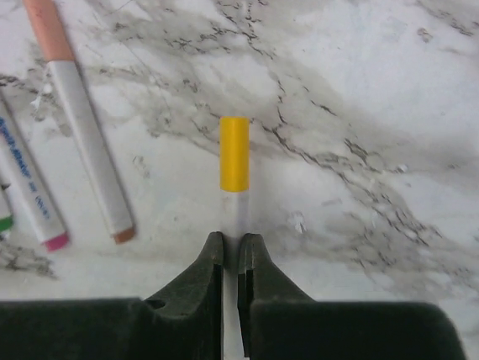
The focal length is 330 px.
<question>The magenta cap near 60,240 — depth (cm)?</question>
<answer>17.6</answer>
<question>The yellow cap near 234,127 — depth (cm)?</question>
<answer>13.4</answer>
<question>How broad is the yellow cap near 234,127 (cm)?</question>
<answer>1.1</answer>
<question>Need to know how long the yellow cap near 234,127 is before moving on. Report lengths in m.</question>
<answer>0.030</answer>
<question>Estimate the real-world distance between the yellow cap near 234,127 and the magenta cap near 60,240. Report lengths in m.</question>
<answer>0.116</answer>
